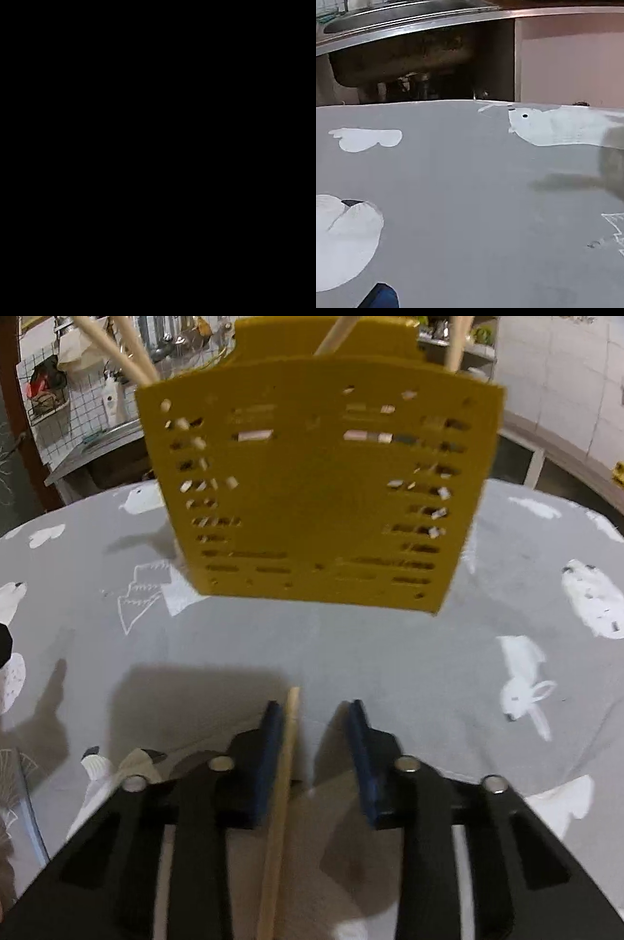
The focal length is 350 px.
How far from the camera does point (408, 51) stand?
0.928 meters

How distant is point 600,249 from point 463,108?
0.706ft

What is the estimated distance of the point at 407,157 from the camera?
0.987 ft

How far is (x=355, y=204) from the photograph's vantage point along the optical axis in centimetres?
25.5

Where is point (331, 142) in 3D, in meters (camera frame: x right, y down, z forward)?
(-0.139, -0.014, 0.330)

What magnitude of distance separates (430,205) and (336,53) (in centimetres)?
79.6

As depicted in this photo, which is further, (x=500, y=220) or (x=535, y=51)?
(x=535, y=51)

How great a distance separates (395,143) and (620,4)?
3.348 ft

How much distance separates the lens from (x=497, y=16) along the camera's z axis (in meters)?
0.884

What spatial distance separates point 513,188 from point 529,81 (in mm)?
865

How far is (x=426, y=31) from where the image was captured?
3.009 feet

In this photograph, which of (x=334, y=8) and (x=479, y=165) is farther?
(x=334, y=8)

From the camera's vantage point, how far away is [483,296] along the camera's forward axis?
180 millimetres

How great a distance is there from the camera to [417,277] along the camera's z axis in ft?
0.640

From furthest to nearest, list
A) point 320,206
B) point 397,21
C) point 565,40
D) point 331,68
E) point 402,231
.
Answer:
point 565,40 > point 331,68 > point 397,21 > point 320,206 > point 402,231

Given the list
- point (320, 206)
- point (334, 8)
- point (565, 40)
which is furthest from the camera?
point (334, 8)

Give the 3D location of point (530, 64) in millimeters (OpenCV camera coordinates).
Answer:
(179, -279, 1038)

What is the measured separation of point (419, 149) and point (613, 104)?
1184 mm

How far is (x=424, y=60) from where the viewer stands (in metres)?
0.962

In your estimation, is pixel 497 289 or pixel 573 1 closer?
pixel 497 289

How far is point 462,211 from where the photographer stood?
23.9 centimetres

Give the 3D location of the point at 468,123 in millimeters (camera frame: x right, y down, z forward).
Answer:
(-2, -29, 335)

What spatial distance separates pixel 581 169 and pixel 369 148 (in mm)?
190
